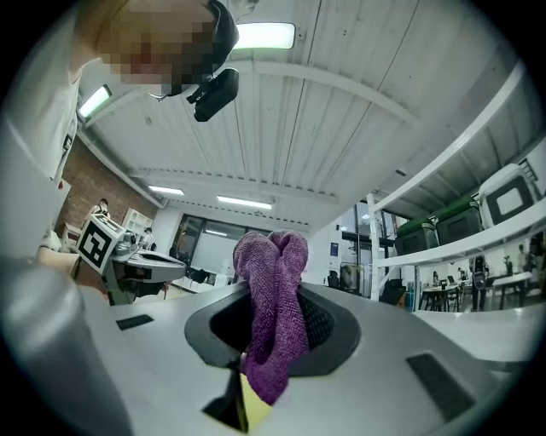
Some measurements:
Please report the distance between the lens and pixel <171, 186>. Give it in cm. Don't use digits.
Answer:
three hundred twenty-seven centimetres
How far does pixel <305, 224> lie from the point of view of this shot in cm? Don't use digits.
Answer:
four hundred thirty-three centimetres
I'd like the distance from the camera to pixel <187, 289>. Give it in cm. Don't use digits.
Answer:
three hundred thirty-five centimetres
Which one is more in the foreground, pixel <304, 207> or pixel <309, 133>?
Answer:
pixel <309, 133>
